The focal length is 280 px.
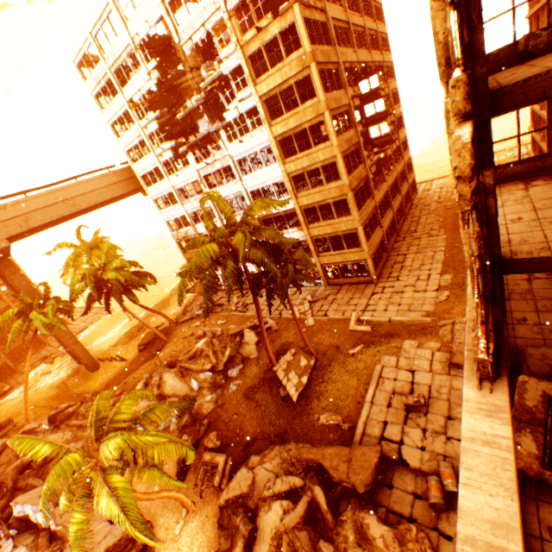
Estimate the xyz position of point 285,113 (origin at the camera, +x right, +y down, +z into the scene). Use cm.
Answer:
(70, -1248, 2119)

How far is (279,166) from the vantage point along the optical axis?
77.5 ft

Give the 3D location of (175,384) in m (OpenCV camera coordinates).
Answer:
(-7.60, 8.19, 20.88)

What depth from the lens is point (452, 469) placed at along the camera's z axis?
10.1m

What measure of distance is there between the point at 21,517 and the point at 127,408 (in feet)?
45.4

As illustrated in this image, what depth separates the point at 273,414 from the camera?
17094 mm

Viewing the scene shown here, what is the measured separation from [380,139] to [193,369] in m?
39.8

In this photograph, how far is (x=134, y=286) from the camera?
108 feet

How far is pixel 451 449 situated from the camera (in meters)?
11.1

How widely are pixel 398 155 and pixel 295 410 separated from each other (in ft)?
113

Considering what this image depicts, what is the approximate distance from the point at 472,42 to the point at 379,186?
2567 centimetres

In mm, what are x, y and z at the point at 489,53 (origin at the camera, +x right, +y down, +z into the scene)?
(5659, -5887, 7316)

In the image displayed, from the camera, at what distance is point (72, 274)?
57.9m

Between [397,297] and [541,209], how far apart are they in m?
16.6

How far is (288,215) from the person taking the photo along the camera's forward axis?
3222 cm

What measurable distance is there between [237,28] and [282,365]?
24280 mm

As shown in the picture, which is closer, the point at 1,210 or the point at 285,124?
the point at 285,124

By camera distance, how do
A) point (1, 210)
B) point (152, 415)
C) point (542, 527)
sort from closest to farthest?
point (542, 527), point (152, 415), point (1, 210)

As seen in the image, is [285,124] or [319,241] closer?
[285,124]

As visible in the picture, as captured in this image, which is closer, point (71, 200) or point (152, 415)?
point (152, 415)

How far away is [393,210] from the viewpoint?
3083 cm

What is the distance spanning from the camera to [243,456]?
1537 centimetres

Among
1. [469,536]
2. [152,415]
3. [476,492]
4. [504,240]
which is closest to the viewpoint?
[469,536]
